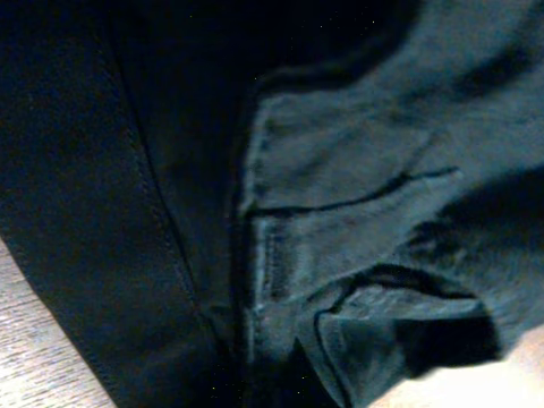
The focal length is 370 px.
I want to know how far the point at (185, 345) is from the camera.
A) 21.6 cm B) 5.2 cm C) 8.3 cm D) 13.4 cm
D
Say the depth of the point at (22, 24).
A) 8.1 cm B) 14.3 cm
A
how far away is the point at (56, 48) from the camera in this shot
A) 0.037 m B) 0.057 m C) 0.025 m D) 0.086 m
D
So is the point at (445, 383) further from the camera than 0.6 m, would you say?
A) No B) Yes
A
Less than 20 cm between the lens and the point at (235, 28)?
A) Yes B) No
A
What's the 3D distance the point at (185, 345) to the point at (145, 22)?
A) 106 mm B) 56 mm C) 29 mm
A
